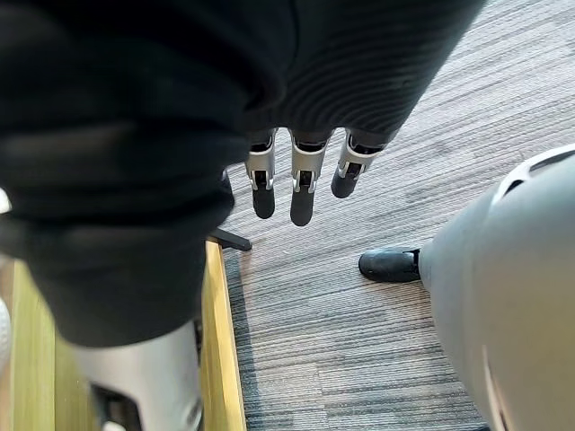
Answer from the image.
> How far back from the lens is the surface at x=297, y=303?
58.6 centimetres
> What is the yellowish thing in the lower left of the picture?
A wooden surface with a raised edge.
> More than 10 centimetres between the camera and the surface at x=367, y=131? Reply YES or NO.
NO
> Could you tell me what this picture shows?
A close view of a robot's black-covered arm and hand with metal and black fingers, above a grey streaked carpet, with a wooden surface at the lower left and a pale rounded robot part at the right.
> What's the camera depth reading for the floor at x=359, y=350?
52.3 centimetres
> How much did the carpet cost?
I can't tell that from the photo.
